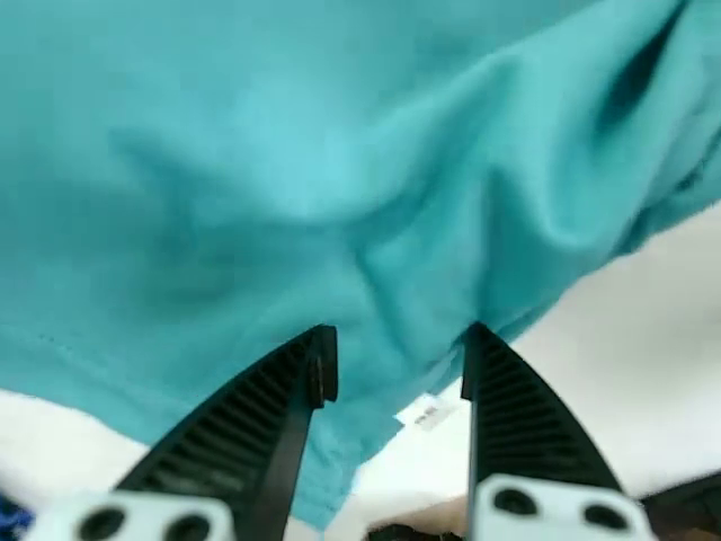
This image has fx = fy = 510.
Is point <570, 505> set back farther from the camera than point <63, 152>? Reply YES or NO. -> NO
Pick the farther one: point <446, 52> or point <590, 309>. -> point <590, 309>
Identify the one closer to the camera: point <616, 506> or point <43, 194>. -> point <616, 506>
